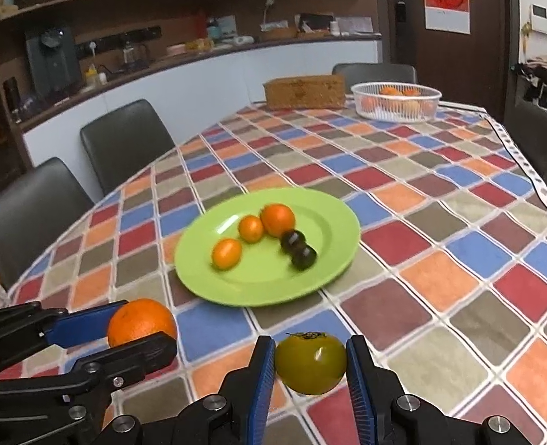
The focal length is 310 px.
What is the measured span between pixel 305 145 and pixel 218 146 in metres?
0.226

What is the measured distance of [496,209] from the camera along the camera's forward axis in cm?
36.8

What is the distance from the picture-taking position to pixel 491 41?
1547mm

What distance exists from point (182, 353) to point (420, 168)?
471mm

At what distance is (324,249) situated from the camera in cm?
33.7

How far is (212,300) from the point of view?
0.933 ft

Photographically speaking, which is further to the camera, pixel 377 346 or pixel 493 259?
pixel 493 259

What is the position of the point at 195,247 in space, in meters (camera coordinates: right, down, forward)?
(-0.097, 0.029, 0.373)

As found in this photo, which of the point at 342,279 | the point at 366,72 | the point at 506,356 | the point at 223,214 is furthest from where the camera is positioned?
the point at 366,72

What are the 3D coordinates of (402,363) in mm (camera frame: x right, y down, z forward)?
(103, 113, 214)

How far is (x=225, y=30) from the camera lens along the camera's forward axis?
210.5 centimetres

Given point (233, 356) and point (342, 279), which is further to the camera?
point (342, 279)

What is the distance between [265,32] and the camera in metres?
1.901

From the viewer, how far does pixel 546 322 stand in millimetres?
202

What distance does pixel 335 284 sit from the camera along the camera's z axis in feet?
0.995

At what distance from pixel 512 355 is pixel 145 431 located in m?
0.278

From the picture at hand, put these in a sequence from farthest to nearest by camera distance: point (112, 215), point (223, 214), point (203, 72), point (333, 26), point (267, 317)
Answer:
point (333, 26) → point (203, 72) → point (112, 215) → point (223, 214) → point (267, 317)

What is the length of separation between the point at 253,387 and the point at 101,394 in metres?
0.065

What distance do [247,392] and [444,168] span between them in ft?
1.765

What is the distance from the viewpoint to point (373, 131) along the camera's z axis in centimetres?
68.6

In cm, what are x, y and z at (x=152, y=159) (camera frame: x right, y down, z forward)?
(-49.8, -26.4, 119.0)

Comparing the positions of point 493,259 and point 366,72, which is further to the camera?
point 366,72

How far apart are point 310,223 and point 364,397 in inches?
12.61
